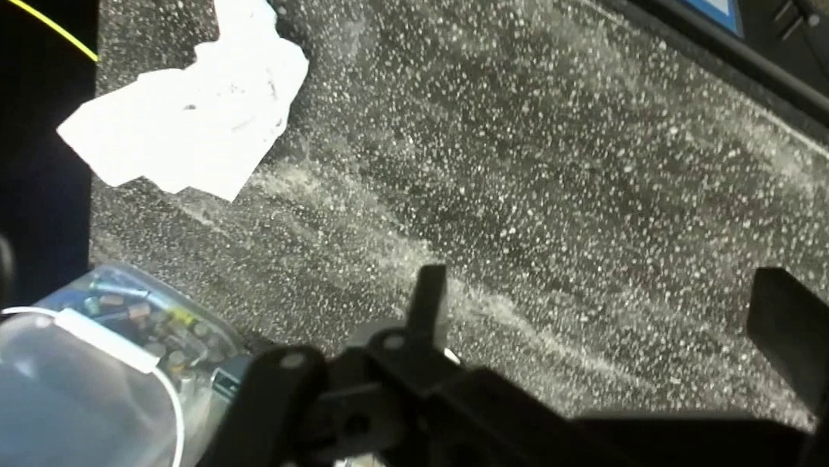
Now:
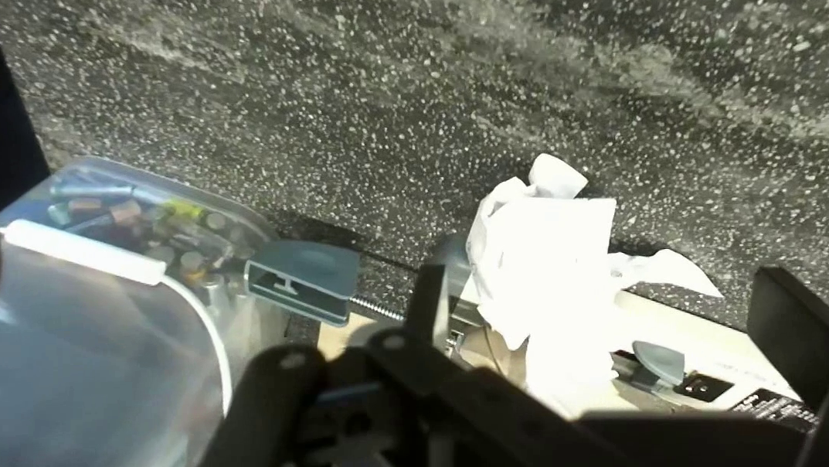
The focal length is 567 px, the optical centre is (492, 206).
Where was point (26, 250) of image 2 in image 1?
[63, 330]
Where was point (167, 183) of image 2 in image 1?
[173, 294]
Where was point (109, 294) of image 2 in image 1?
[111, 374]
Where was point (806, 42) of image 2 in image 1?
[585, 320]
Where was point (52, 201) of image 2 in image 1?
[89, 294]
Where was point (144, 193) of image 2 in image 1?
[155, 298]
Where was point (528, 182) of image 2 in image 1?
hidden
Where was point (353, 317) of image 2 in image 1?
hidden
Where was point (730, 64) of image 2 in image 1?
[545, 320]
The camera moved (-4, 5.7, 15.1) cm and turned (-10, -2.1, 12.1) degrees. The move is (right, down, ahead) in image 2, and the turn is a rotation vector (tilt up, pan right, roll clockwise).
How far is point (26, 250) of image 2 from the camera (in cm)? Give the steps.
Match in image 1: (63, 330)
Lens distortion: small
Without the rotation = (63, 330) rotated by (10, 2.1, -12.1) degrees = (132, 307)
Parallax in x = 132 - 26 = 106 px
Pixels from centre = 132 - 492 = -360 px
Depth = (focal length * move right - pixels from centre * move ahead) / parallax = (567 * (-4) - (-360) * 15.1) / 106 = (-2268 - (-5436)) / 106 = 3168 / 106 = 29.9 cm
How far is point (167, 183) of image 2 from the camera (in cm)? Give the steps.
Match in image 1: (173, 294)
Lens distortion: small
Without the rotation = (173, 294) rotated by (10, 2.1, -12.1) degrees = (220, 254)
Parallax in y = 254 - 183 = 71 px
Pixels from centre = 254 - 206 = 48 px
Depth = (focal length * move down - pixels from centre * move ahead) / parallax = (567 * 5.7 - 48 * 15.1) / 71 = (3231.9 - 724.8) / 71 = 2507.1 / 71 = 35.3 cm
